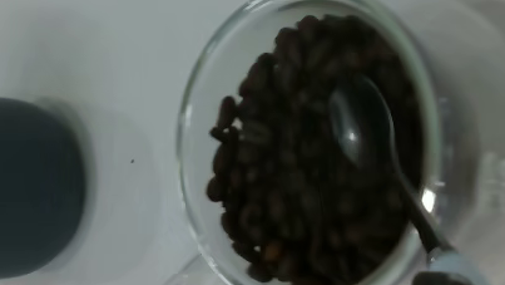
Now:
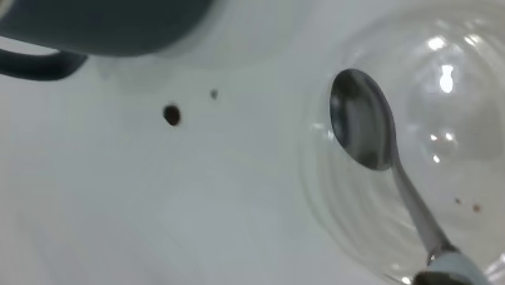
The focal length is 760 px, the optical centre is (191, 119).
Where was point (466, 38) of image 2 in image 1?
hidden
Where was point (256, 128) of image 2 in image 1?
out of view
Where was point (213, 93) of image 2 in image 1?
out of view
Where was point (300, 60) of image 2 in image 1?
[146, 280]
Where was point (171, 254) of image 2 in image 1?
out of view
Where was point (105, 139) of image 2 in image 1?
out of view
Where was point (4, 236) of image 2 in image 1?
out of view
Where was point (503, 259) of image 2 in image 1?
out of view
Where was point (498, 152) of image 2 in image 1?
out of view
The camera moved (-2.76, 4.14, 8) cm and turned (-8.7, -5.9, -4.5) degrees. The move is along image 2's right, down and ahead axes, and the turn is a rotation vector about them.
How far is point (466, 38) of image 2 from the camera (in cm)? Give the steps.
Same point in image 1: hidden, so can't triangulate
Estimated depth ≈ 22.9 cm
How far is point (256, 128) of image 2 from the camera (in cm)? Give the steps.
Same point in image 1: out of view, so can't triangulate
Estimated depth ≈ 29.9 cm
